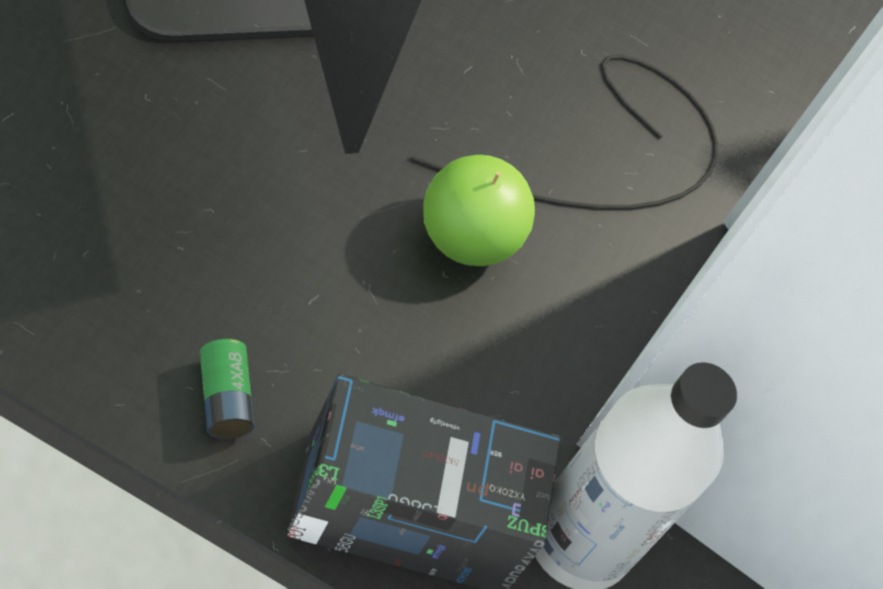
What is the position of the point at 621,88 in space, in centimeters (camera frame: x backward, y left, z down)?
(-126.2, -12.0, -13.7)

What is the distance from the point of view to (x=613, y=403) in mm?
1068

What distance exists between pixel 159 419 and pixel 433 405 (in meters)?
0.16

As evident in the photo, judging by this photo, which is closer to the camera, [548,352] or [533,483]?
[533,483]

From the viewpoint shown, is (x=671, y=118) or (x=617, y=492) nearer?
(x=617, y=492)

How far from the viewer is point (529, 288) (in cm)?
116.3

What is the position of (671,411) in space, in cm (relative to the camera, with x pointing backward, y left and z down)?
(-93.8, -11.5, 5.8)

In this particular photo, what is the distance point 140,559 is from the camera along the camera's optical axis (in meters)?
1.98

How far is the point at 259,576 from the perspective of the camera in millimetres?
2009

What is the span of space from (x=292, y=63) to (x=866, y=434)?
0.45m

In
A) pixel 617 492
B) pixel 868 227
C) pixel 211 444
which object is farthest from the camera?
pixel 211 444

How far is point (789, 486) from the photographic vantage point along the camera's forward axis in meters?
1.02

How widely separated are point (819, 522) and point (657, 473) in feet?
0.42

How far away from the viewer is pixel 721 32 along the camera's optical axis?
1312mm

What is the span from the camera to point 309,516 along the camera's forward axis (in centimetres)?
101.2

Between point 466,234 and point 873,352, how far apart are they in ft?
0.94

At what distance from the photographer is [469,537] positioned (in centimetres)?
100.1
